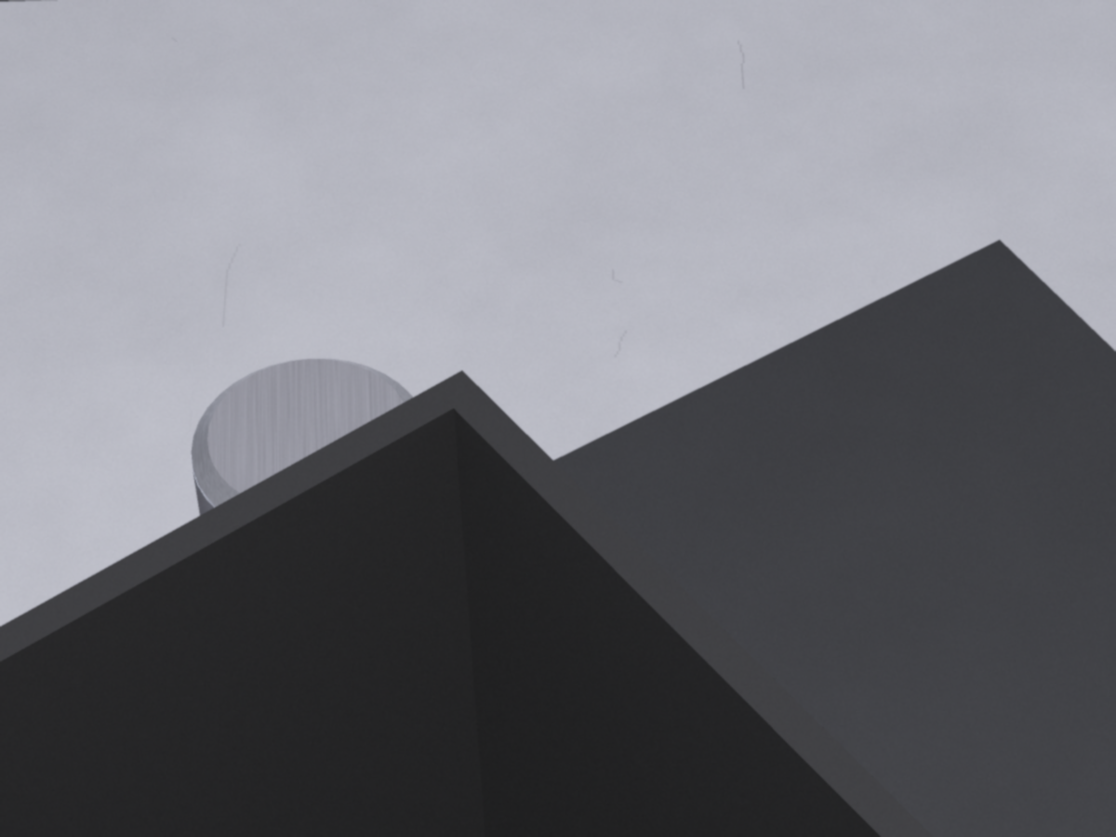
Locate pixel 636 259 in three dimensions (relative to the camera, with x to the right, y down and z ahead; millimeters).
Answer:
(22, -45, 1018)

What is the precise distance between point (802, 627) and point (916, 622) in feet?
0.091

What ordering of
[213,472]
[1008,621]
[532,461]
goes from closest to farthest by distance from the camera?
[532,461]
[213,472]
[1008,621]

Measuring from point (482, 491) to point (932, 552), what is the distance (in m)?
0.170

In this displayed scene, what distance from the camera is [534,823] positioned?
2.727 ft

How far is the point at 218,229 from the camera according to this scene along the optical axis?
103.2cm

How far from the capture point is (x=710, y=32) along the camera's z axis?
1.082 metres

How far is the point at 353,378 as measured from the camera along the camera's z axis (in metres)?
0.807

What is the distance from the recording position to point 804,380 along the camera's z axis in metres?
0.930

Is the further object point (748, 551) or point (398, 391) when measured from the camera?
point (748, 551)

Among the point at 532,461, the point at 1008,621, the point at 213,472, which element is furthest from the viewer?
the point at 1008,621

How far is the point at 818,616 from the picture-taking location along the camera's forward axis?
87.7 cm

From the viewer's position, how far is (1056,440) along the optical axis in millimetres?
913

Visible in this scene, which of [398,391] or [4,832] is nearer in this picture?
[4,832]

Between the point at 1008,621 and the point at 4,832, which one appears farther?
the point at 1008,621

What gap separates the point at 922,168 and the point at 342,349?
0.178m

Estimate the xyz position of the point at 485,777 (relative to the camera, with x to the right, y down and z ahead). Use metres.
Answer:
(-0.017, 0.084, 0.844)

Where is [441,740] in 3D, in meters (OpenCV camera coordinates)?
(-0.027, 0.074, 0.826)

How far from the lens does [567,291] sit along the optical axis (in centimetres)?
101.1

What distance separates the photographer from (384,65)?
1077 millimetres

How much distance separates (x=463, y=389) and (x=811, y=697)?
5.96 inches

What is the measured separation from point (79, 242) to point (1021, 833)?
1.137 feet

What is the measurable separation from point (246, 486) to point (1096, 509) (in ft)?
0.758
